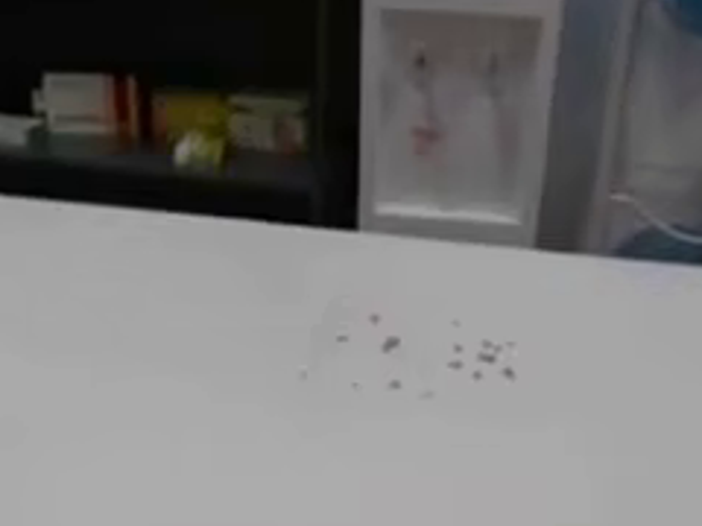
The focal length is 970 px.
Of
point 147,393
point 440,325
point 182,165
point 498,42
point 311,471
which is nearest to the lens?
point 311,471

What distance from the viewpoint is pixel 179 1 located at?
1.891 m

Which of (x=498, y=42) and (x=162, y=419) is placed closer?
(x=162, y=419)

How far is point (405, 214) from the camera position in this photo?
1597 mm

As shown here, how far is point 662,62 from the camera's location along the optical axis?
1778mm

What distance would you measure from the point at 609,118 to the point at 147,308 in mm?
1146

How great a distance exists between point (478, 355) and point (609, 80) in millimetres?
1210

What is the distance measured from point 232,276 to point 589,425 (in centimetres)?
25.5

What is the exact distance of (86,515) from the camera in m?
0.411

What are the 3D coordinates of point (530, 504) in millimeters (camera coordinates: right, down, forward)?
(80, 108, 423)

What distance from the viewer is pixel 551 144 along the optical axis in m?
1.857

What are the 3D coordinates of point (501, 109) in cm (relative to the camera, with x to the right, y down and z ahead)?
(23.1, -23.2, 151.4)

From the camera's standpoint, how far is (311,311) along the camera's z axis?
58.6 centimetres

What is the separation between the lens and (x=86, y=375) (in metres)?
0.516

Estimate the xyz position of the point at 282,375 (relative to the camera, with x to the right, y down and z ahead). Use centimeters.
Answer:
(-3.7, 6.1, 51.9)

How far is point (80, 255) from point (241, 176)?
3.584 feet

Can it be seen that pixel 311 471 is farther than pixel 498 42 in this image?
No

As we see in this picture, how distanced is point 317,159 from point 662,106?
64.6 centimetres

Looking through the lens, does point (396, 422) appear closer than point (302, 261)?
Yes

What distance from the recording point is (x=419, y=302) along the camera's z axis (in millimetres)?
596

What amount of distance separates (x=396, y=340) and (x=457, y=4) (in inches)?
38.71

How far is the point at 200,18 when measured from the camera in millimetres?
1896

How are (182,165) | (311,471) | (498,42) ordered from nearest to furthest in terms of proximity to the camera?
(311,471) < (498,42) < (182,165)
